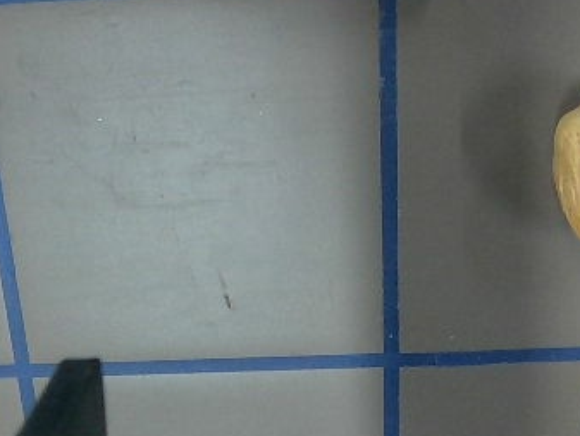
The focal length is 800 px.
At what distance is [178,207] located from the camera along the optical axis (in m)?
0.471

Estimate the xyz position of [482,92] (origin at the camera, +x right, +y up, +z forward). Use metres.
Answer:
(0.110, 0.072, 0.456)

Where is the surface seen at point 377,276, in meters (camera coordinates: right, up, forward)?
(0.053, -0.035, 0.480)

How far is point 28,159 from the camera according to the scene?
46.4 centimetres

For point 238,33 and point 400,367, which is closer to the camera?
point 238,33

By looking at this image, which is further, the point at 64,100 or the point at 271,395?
the point at 271,395

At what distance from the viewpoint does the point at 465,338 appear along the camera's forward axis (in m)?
0.488

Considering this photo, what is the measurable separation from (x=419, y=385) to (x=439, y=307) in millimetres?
51

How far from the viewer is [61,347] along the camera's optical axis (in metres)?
0.490

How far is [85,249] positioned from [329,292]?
14.9 cm

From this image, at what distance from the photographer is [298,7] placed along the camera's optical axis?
44.6 cm

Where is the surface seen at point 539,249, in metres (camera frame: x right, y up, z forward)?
(0.149, -0.018, 0.477)

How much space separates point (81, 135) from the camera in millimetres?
462

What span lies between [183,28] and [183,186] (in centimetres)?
9.1

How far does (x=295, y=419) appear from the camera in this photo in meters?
0.501

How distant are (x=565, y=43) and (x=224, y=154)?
20.4 cm

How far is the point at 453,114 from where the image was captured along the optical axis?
1.505ft

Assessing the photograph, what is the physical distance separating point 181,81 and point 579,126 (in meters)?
0.220

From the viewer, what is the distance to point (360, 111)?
0.458 m

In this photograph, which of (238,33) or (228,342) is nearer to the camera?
(238,33)

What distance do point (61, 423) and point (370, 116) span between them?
0.359 m
